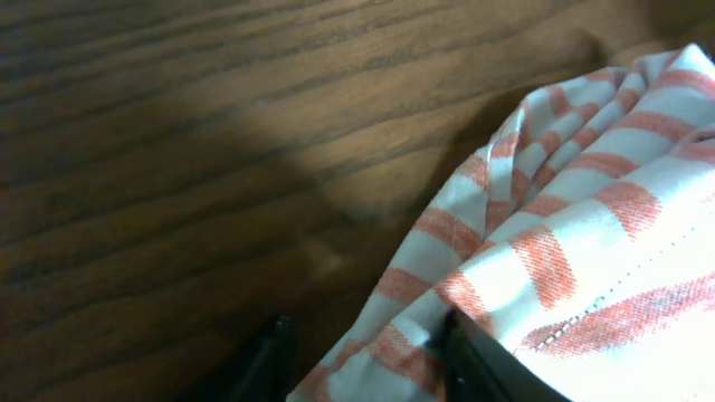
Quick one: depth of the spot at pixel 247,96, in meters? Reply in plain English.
The camera sees the spot at pixel 247,96 at a depth of 0.106 m.

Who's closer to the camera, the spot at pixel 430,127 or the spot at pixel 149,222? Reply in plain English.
Between the spot at pixel 430,127 and the spot at pixel 149,222, the one more in the foreground is the spot at pixel 149,222.

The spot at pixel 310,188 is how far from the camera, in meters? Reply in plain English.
In this image, the depth of the spot at pixel 310,188 is roughly 0.108 m.

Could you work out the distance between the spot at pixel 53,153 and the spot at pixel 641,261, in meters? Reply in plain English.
The estimated distance from the spot at pixel 641,261 to the spot at pixel 53,153 is 0.151 m.

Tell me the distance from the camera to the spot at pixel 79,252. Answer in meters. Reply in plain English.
Measured from the camera, the spot at pixel 79,252 is 0.089 m away.

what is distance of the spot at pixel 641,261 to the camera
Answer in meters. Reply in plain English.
The spot at pixel 641,261 sits 0.091 m from the camera.

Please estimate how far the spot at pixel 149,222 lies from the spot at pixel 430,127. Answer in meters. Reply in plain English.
The vector from the spot at pixel 149,222 to the spot at pixel 430,127 has a length of 0.089 m.

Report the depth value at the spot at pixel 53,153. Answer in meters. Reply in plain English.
The depth at the spot at pixel 53,153 is 0.090 m.

